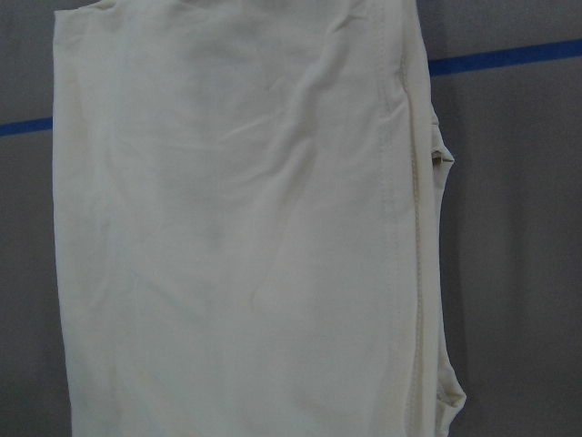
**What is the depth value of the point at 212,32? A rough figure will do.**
12 inches

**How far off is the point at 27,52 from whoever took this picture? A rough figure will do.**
14 inches

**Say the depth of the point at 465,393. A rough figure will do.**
11 inches

